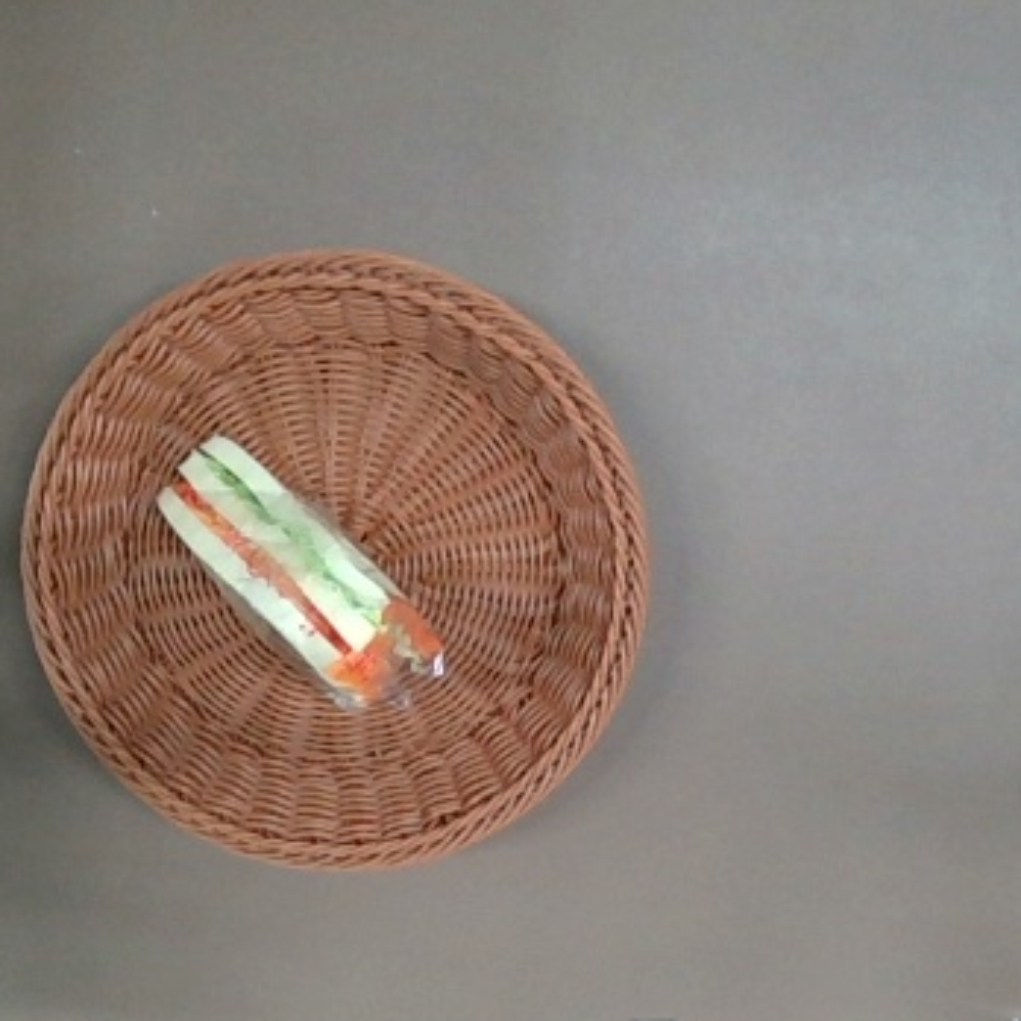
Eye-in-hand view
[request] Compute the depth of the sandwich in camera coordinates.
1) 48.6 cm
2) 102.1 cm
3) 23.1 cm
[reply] 1
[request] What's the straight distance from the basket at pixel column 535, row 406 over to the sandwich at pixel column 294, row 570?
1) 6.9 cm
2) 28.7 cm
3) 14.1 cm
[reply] 3
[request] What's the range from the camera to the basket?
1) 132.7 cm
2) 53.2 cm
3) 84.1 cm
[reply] 2
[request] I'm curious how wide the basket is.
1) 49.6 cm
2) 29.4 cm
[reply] 2
